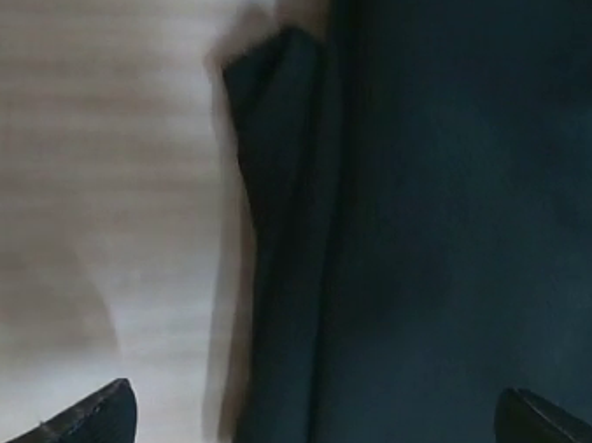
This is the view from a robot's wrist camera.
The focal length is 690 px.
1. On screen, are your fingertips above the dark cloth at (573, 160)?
No.
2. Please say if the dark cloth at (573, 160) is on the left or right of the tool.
The side of the gripper that the dark cloth at (573, 160) is on is the right.
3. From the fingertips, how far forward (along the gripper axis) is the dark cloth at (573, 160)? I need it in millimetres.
The dark cloth at (573, 160) lies ahead of the gripper tips, along the gripper axis, by 63 mm.
